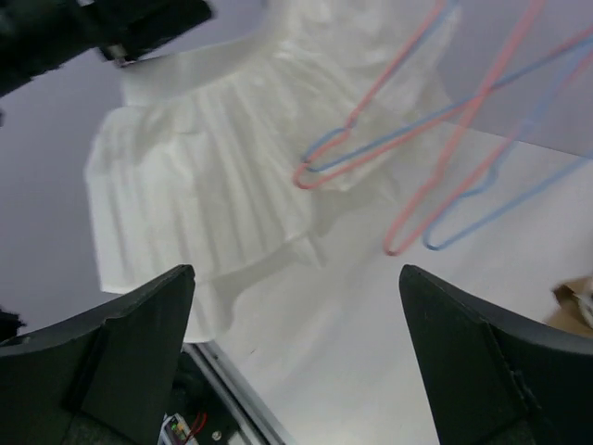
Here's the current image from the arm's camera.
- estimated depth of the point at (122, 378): 0.090 m.
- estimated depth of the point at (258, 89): 0.422 m.
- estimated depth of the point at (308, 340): 0.639 m.
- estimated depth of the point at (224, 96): 0.395 m.
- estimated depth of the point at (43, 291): 0.695 m.
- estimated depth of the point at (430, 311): 0.116 m.
